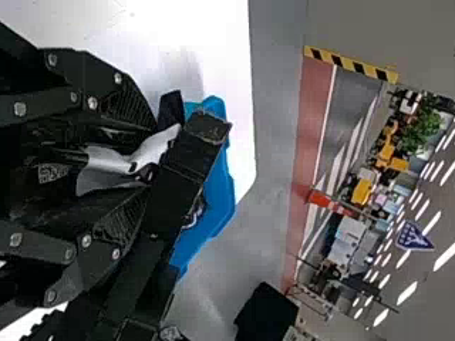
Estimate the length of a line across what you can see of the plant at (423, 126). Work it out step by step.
True size ≈ 69.6 cm
Edges: (414, 121), (433, 133)
Size in the image = √((433 − 414)² + (133 − 121)²) = 22 px
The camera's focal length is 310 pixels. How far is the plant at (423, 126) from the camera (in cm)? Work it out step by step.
Depth = focal length × true size / size in the image = 310 × 69.6 / 22 = 980.7 cm
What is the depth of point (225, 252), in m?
3.154
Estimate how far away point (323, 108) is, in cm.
387.0
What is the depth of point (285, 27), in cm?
222.7
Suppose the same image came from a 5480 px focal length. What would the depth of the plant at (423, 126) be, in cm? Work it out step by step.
Depth = focal length × true size / size in the image = 5480 × 69.6 / 22 = 17336.7 cm
